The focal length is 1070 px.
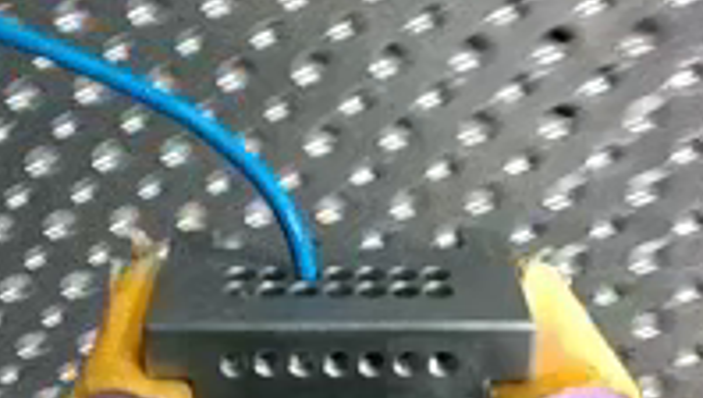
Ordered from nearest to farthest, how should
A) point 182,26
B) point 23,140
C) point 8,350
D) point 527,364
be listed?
point 527,364
point 182,26
point 23,140
point 8,350

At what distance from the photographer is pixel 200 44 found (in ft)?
0.898

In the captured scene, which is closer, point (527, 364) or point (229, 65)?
point (527, 364)

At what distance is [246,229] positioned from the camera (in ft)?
0.966

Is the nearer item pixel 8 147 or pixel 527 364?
pixel 527 364

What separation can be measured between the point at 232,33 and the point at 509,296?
0.166m

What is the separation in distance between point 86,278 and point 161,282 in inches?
7.95

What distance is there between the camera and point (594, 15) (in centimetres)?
25.2

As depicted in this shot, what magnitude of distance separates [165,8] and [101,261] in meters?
0.081

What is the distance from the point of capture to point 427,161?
0.907 feet

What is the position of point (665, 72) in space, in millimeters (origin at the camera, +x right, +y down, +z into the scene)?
(75, -30, 256)

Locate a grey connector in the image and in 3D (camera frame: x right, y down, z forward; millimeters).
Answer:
[339, 321], at (-1, 13, 113)

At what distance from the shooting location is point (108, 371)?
0.116 metres

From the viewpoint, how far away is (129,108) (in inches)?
11.10

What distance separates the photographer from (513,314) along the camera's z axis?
0.114m

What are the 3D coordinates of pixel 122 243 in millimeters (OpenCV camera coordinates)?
(-65, 13, 303)

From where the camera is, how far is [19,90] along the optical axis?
28.8cm

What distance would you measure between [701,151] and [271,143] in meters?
0.108
